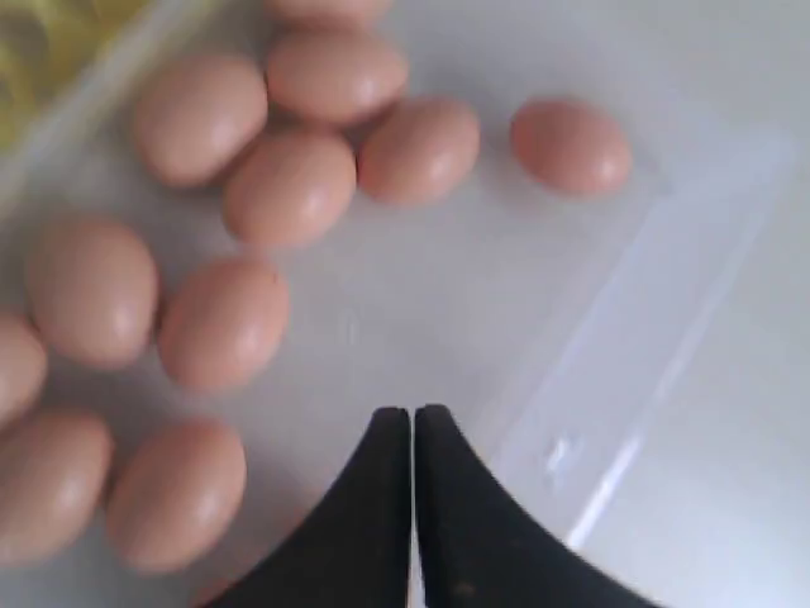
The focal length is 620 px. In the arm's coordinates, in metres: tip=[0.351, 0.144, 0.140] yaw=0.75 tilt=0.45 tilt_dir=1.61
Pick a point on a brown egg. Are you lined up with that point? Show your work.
Brown egg: at (55, 459)
Spot straight below the gripper: (291, 347)
Gap right in the image: about -0.082 m
Gap up in the image: about -0.029 m
Image right, in the arm's axes = (cos(yaw), sin(yaw)) = (cos(0.75), sin(0.75)) = (0.732, 0.682)
Image up, in the arm's axes = (-sin(yaw), cos(yaw)) = (-0.682, 0.732)
Move = gap right * image right + gap up * image up = -0.082 * (0.732, 0.682) + (-0.029) * (-0.682, 0.732) = (-0.040, -0.077) m
Goal = tip + move = (0.351, 0.144) + (-0.040, -0.077) = (0.311, 0.067) m
Length of the move = sqrt((-0.040)^2 + (-0.077)^2) = 0.087 m
Lined up (within 0.02 m)? 0.087 >= 0.02, so no
